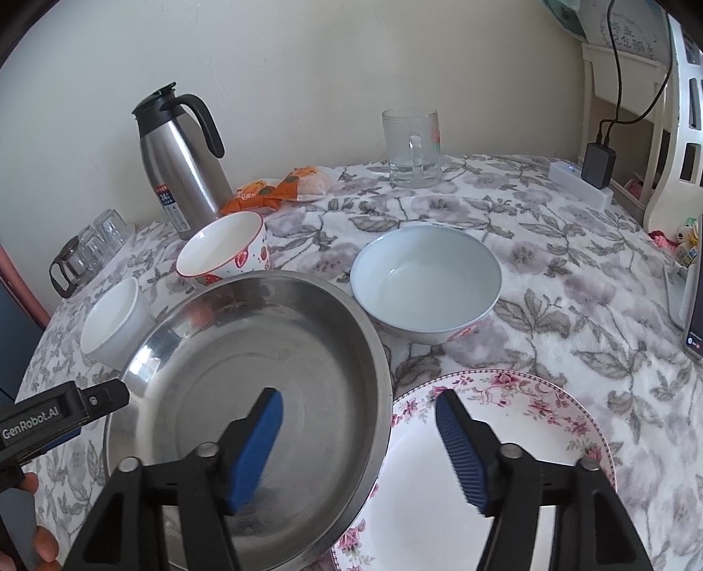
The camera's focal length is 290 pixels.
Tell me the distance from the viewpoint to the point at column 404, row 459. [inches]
6.2
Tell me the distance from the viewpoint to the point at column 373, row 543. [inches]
4.7
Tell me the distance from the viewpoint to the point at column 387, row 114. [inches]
14.6
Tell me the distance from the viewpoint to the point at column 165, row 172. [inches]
14.6
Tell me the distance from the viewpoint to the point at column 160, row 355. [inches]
8.5
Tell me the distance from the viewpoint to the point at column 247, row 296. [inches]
9.4
